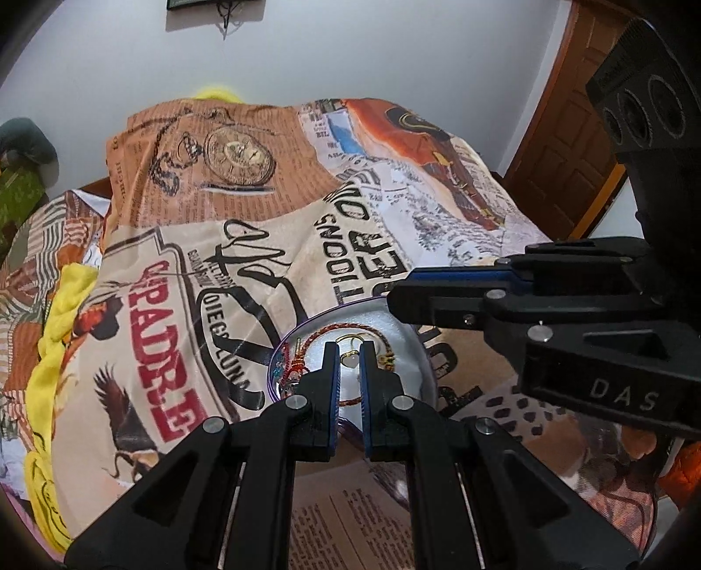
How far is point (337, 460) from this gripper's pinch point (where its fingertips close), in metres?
0.076

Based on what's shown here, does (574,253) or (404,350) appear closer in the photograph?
(574,253)

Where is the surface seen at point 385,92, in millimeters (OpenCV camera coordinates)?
(179, -988, 1139)

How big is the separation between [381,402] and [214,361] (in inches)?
5.04

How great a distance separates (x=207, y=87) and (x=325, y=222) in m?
1.130

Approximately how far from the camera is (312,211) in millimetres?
327

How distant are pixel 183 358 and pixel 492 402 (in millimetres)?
203

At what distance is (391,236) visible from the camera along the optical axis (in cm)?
26.9

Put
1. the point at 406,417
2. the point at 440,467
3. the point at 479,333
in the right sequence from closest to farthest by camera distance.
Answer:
1. the point at 440,467
2. the point at 406,417
3. the point at 479,333

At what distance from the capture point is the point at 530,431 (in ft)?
0.403

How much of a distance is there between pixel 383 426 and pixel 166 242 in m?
0.342

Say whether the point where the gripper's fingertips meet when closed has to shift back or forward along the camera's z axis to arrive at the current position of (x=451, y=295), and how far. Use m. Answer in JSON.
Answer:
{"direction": "back", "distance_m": 0.033}

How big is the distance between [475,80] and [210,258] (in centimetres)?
176.9

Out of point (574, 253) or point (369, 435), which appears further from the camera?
point (574, 253)

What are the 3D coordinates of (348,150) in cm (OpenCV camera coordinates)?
(-0.6, -27.2, 50.8)

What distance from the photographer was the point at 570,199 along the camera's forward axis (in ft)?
4.308

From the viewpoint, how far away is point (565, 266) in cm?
8.8

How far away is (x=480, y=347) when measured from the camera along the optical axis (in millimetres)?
175

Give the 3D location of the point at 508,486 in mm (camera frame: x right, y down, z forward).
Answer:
(37, 48, 42)

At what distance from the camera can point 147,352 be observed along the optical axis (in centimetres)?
14.0

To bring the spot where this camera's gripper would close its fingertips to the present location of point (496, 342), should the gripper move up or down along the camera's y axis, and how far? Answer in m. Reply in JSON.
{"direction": "up", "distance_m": 0.017}

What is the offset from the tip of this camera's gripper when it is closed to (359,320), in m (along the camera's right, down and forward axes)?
(0.005, -0.010, 0.047)

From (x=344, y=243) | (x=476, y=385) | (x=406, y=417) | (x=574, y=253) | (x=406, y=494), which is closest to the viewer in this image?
(x=406, y=417)

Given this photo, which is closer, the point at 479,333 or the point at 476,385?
the point at 476,385

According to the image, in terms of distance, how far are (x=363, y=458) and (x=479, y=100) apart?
1916mm

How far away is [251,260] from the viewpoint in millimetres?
248

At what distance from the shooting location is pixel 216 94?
84.8 cm
